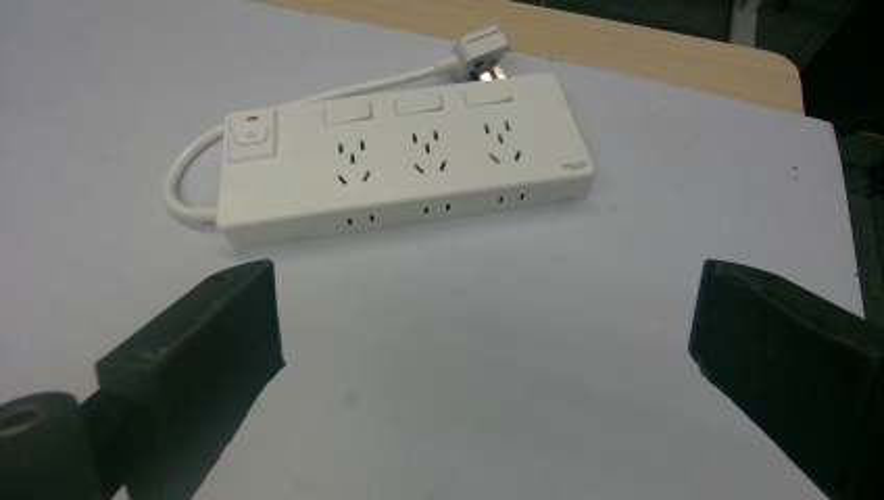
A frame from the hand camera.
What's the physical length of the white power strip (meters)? 0.208 metres
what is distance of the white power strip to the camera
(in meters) 0.262 metres
